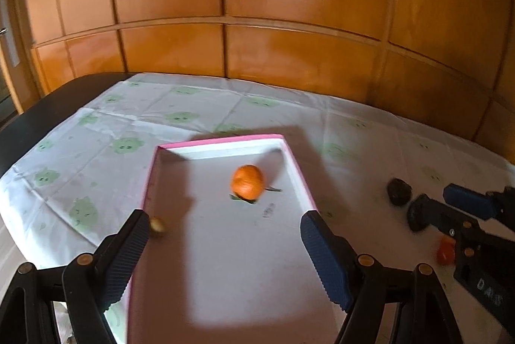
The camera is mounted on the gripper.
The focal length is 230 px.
true width of the orange at pixel (x=246, y=182) (m)	0.040
the orange at pixel (x=246, y=182) depth (from camera) (m)	0.257
distance camera to the pink-rimmed white box at pixel (x=227, y=294) (m)	0.186
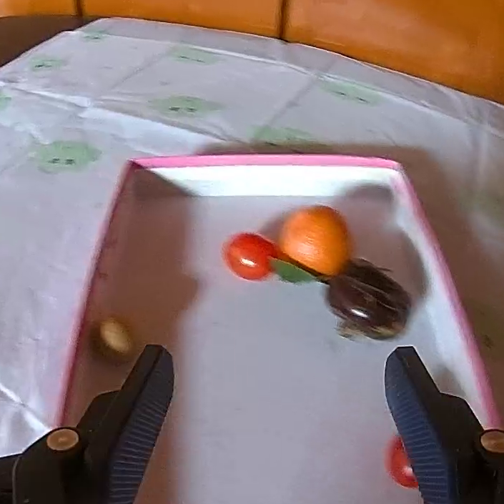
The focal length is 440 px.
true width of the red tomato at pixel (x=246, y=252) (m)	0.028
the red tomato at pixel (x=246, y=252) depth (from camera) (m)	0.238
